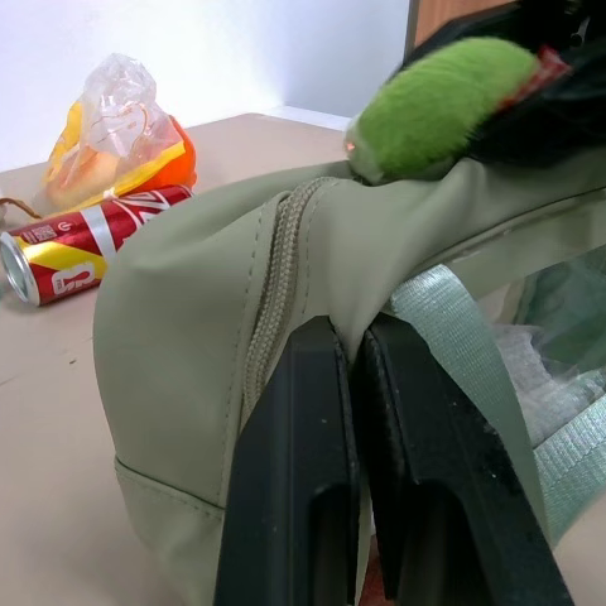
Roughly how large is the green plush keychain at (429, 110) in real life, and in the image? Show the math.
Actual size ≈ 4.5 cm
Opposite edges: (367, 178), (496, 39)
Size in the image = √((496 - 367)² + (178 - 39)²) = 190 px
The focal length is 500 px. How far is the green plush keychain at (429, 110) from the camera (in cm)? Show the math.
Depth = focal length · actual size / size in the image = 500 · 4.5 / 190 = 11.8 cm
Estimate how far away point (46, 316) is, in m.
0.339
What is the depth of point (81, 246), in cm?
33.6
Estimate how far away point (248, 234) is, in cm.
11.2
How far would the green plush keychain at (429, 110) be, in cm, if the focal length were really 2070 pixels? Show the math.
Depth = focal length · actual size / size in the image = 2070 · 4.5 / 190 = 49.0 cm
